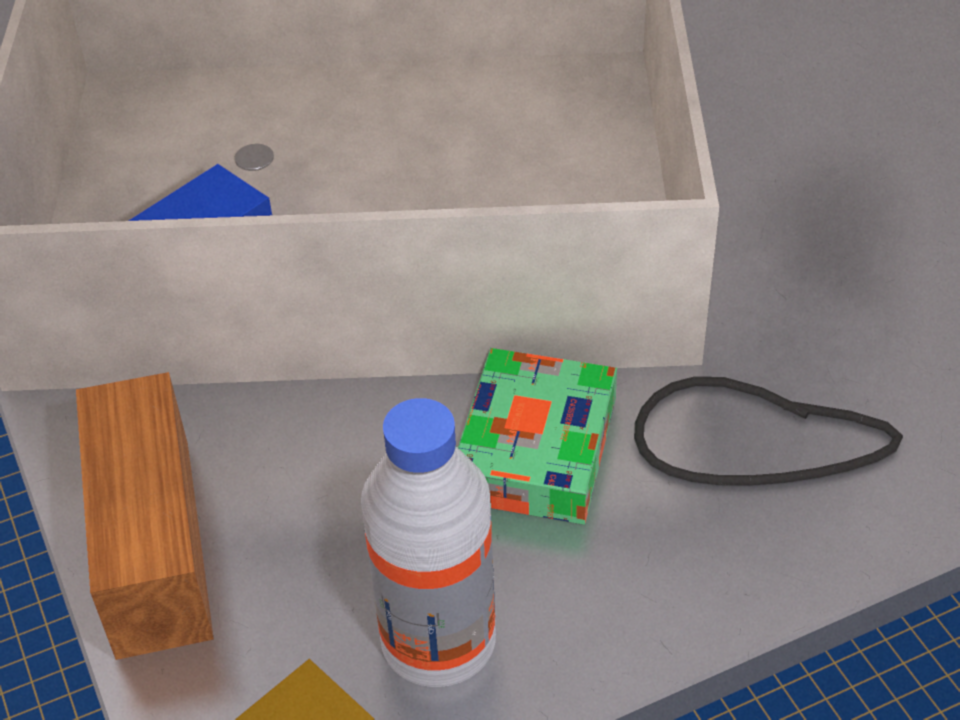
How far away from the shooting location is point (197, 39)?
1.07 m

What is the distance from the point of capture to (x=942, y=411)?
86.0cm

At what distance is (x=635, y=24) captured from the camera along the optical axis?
1.07 meters

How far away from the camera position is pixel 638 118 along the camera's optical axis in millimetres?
1036

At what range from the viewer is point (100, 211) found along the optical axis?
989mm

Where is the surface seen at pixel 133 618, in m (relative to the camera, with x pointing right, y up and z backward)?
(-0.166, -0.124, -0.747)

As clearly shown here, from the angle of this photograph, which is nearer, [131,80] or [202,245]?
[202,245]

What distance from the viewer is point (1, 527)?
2000 mm

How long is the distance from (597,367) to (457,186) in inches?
7.85

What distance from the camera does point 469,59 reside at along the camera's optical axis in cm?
108.5

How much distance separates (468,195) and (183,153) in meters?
0.19

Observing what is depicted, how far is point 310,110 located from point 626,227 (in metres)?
0.32

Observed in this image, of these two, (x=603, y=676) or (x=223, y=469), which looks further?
(x=223, y=469)

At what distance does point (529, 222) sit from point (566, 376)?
9.3cm

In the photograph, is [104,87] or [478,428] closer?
[478,428]

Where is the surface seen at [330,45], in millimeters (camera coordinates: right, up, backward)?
(-103, 217, -1076)

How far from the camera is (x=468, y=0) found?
3.450 feet

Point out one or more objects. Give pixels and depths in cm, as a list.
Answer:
- coin (254, 157): 101.8 cm
- bottle (430, 549): 67.0 cm
